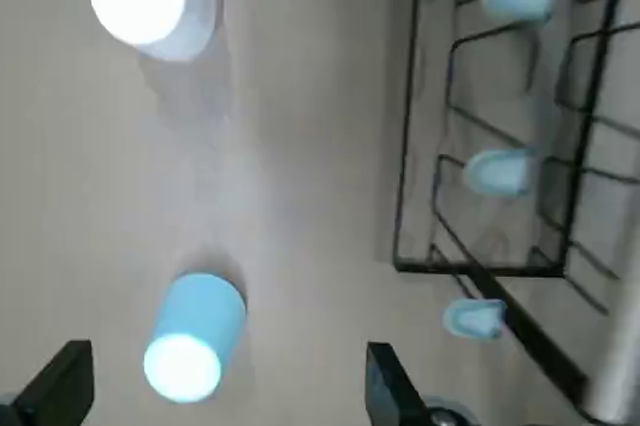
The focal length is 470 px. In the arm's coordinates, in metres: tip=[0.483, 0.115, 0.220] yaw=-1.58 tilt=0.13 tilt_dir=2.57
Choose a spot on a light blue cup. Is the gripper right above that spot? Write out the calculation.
Light blue cup: at (193, 338)
Where the gripper would land: (271, 196)
Gap right in the picture ≈ -0.049 m
Gap up in the picture ≈ -0.083 m
Picture right, in the arm's axes = (cos(yaw), sin(yaw)) = (cos(-1.58), sin(-1.58)) = (-0.009, -1.000)
Picture up, in the arm's axes = (-sin(yaw), cos(yaw)) = (1.000, -0.009)
Move = gap right × picture right + gap up × picture up = -0.049 × (-0.009, -1.000) + (-0.083) × (1.000, -0.009) = (-0.083, 0.050) m
Goal = tip + move = (0.483, 0.115) + (-0.083, 0.050) = (0.400, 0.165) m
Length of the move = √((-0.083)² + 0.050²) = 0.097 m
Lined up (within 0.02 m)? 0.097 ≥ 0.02, so no
